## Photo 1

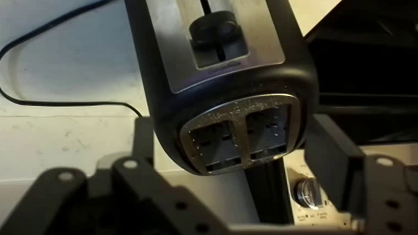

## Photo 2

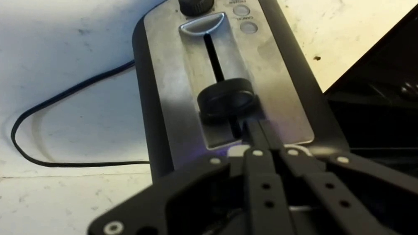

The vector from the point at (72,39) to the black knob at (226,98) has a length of 0.20 m.
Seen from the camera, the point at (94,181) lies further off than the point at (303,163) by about 0.43 m.
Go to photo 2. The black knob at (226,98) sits 0.19 m from the camera.
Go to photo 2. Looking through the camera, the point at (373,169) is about 0.11 m away.
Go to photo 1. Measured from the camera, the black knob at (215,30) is 0.30 m away.
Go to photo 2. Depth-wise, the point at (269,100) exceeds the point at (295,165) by 0.08 m.
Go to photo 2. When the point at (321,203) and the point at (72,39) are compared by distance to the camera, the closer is the point at (321,203).
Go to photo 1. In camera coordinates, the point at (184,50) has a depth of 0.31 m.
